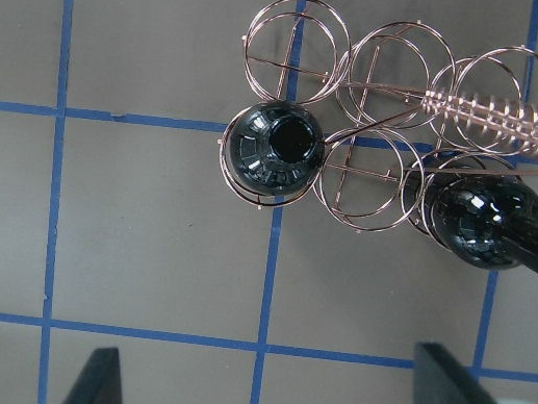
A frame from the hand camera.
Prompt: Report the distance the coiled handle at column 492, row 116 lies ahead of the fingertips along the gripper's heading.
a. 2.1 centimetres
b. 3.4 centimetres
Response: b

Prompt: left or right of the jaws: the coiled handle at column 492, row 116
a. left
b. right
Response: b

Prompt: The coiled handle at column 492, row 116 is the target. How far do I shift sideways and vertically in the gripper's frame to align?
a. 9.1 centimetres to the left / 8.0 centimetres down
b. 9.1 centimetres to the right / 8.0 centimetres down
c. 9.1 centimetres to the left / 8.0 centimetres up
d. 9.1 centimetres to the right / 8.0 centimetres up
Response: d

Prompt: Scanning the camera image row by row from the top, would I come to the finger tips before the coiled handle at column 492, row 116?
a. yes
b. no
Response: b

